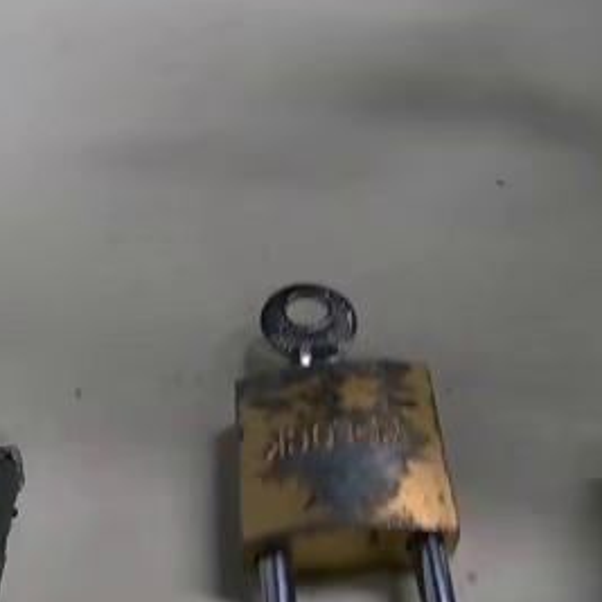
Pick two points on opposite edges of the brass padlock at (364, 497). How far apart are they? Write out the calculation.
Physical span ~ 2.1 cm
Edges: (243, 503), (452, 494)
Span in the image = sqrt((452 - 243)**2 + (503 - 494)**2) = 209 px
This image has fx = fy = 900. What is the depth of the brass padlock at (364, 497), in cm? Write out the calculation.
Distance from the camera = focal length * physical span / span in the image = 900 * 2.1 / 209 = 9.0 cm
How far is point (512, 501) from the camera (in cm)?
10.1
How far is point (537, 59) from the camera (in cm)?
15.0
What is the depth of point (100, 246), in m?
0.13
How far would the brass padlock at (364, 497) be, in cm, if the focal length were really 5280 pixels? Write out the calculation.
Distance from the camera = focal length * physical span / span in the image = 5280 * 2.1 / 209 = 53.1 cm
